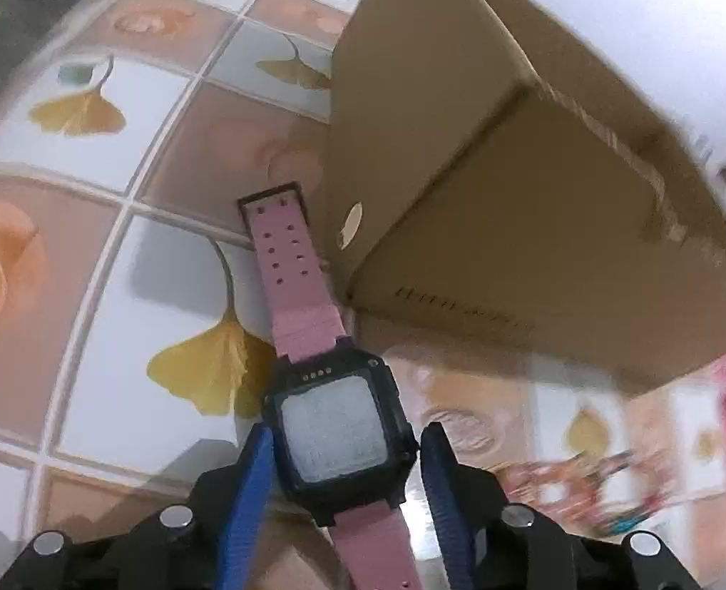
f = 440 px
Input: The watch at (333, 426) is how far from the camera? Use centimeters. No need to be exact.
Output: The z-distance from the camera to the watch at (333, 426) is 12 cm.
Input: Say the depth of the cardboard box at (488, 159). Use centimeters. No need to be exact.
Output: Measured from the camera, the cardboard box at (488, 159) is 11 cm away.
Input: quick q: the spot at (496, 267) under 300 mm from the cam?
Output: Yes
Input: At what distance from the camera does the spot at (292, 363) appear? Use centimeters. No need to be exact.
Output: In this image, the depth of the spot at (292, 363) is roughly 13 cm.
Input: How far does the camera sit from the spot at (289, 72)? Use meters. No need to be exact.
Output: The range from the camera to the spot at (289, 72) is 0.25 m.
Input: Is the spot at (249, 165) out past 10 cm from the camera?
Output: Yes
